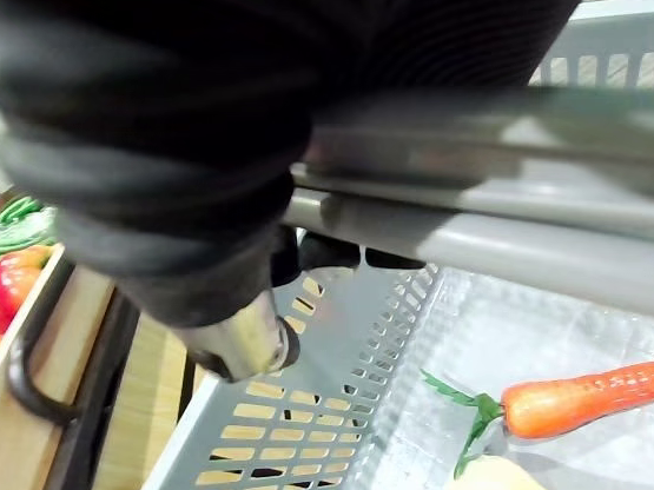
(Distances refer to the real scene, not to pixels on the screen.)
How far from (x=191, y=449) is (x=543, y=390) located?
240mm

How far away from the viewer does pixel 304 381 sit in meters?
0.24

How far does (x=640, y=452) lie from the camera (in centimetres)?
22.5

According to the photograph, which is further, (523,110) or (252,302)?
(252,302)

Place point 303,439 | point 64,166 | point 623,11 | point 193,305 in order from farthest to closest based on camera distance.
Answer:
point 303,439 > point 623,11 > point 193,305 > point 64,166

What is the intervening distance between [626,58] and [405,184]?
0.649 feet

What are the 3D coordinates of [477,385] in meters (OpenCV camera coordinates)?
(0.129, 0.120, 0.294)

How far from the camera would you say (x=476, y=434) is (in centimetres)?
27.0

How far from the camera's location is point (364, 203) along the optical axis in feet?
0.25

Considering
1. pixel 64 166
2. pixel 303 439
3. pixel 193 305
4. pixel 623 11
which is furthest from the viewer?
pixel 303 439

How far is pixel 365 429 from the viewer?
0.30 meters

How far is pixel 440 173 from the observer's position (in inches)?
2.45

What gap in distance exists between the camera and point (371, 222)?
0.08 m

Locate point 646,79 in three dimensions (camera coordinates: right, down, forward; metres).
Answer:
(0.163, -0.084, 0.183)

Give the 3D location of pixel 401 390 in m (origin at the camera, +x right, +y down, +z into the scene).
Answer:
(0.068, 0.133, 0.314)

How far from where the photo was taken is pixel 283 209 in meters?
0.07

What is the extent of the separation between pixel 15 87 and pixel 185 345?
0.06 metres

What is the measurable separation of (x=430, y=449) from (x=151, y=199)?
312mm

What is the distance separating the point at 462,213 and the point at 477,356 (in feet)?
0.93

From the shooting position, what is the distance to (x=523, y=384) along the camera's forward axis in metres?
0.26

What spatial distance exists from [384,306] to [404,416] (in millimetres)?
100

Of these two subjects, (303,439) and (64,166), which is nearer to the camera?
(64,166)
